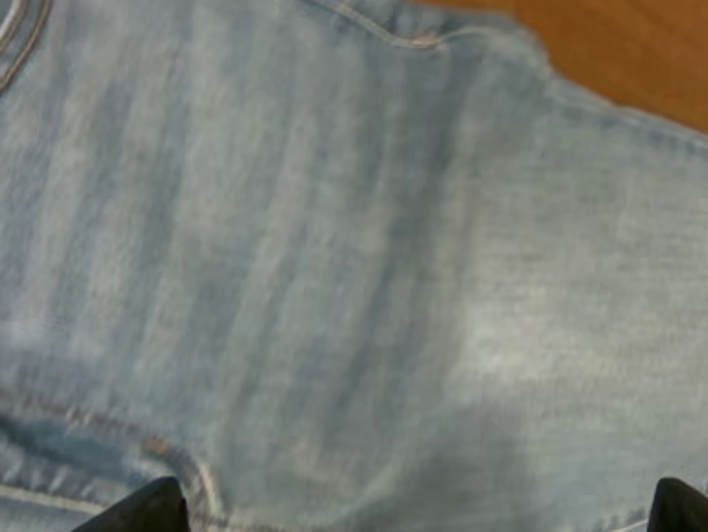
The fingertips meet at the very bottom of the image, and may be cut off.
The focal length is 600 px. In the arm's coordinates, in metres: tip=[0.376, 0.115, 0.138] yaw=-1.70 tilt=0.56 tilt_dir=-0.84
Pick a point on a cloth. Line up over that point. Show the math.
Cloth: at (264, 251)
Where the gripper would land: (273, 364)
Gap right in the image ≈ -0.004 m
Gap up in the image ≈ 0.045 m
Image right, in the arm's axes = (cos(yaw), sin(yaw)) = (cos(-1.70), sin(-1.70)) = (-0.129, -0.992)
Image up, in the arm's axes = (-sin(yaw), cos(yaw)) = (0.992, -0.129)
Move = gap right × image right + gap up × image up = -0.004 × (-0.129, -0.992) + 0.045 × (0.992, -0.129) = (0.045, -0.002) m
Goal = tip + move = (0.376, 0.115) + (0.045, -0.002) = (0.421, 0.113) m
Distance to move = √(0.045² + (-0.002)²) = 0.045 m
Lined up already (within 0.02 m)? 0.045 ≥ 0.02, so no
